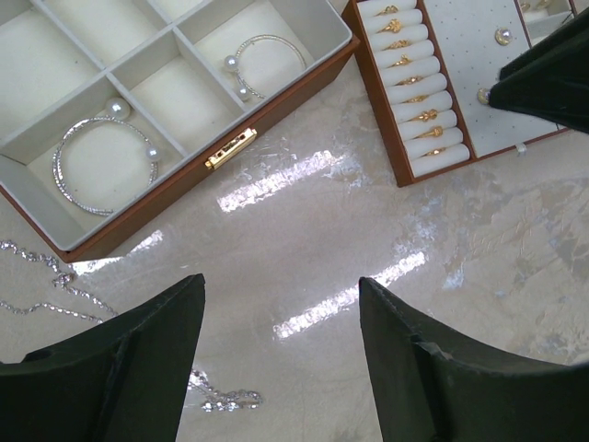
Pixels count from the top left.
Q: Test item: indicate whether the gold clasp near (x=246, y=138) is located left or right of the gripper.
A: Left.
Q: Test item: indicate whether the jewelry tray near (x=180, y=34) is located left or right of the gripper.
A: Left.
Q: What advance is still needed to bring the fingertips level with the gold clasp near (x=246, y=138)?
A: About 4.3 inches.
